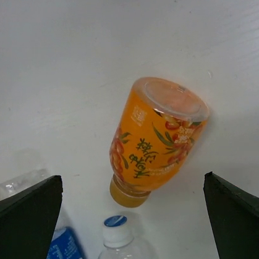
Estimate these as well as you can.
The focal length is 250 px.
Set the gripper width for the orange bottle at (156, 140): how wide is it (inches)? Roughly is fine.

2

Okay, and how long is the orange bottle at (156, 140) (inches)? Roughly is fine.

5

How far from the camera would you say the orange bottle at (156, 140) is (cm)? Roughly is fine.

17

